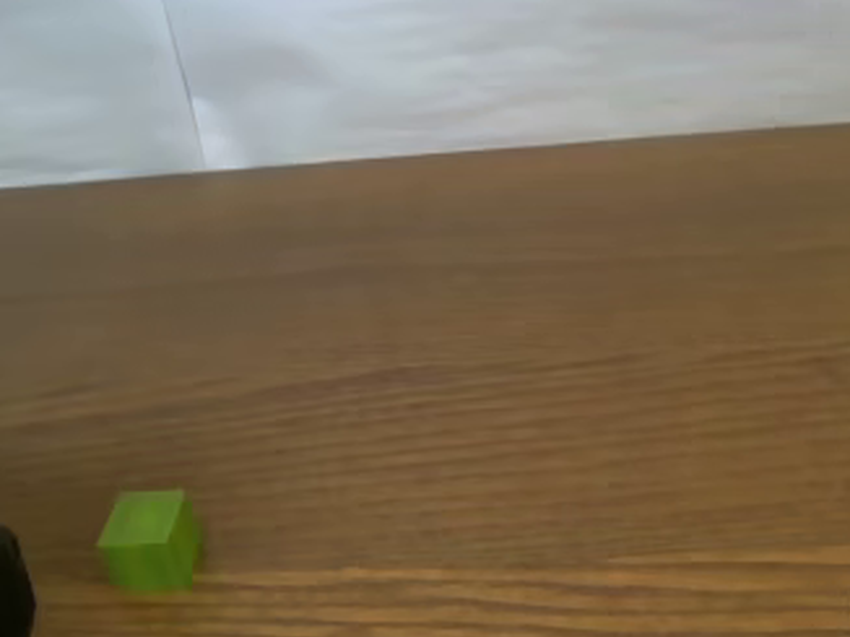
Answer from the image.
Operator: The green cube — depth?
Robot: Somewhere near 30.6 centimeters.
Operator: I'm about to grab the green cube. How wide is it?
Robot: It's about 3.5 centimeters across.
